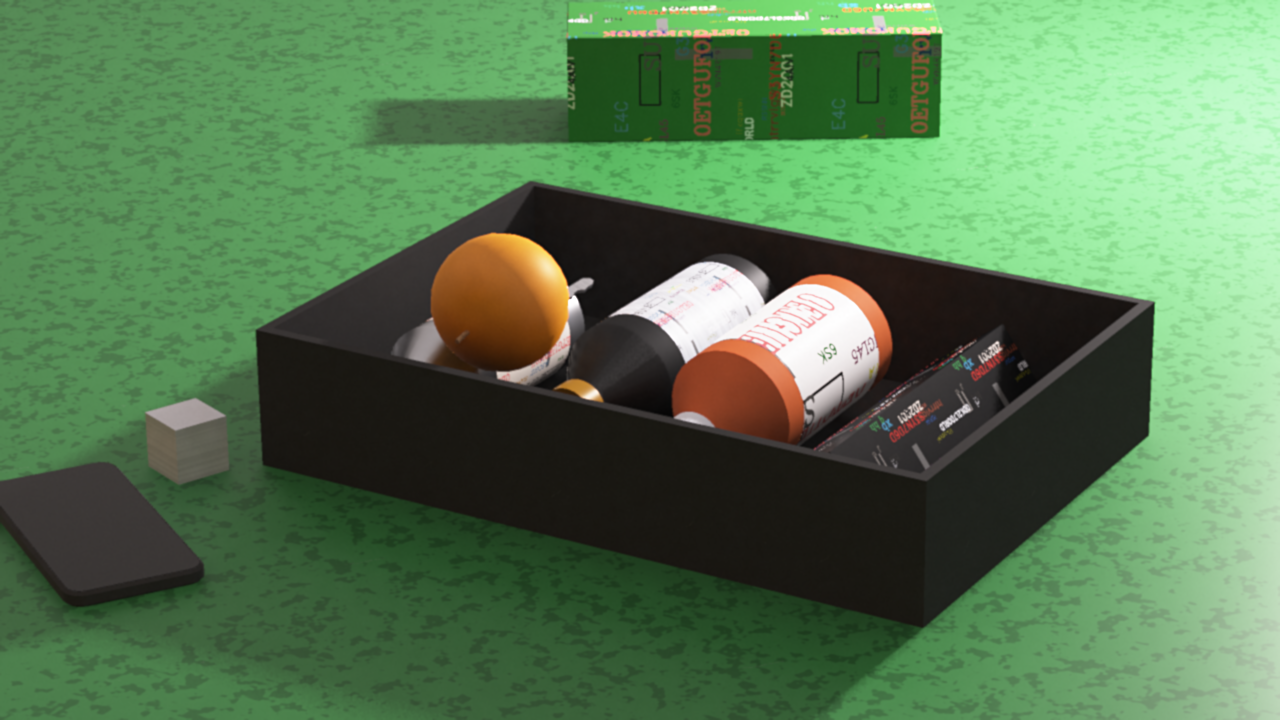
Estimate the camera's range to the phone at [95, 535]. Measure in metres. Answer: 1.81 metres.
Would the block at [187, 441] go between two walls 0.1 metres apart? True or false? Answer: True.
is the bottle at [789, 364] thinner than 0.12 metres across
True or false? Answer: True.
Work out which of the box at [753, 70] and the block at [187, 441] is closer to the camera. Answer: The block.
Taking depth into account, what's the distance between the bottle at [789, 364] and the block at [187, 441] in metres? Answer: 0.31 metres.
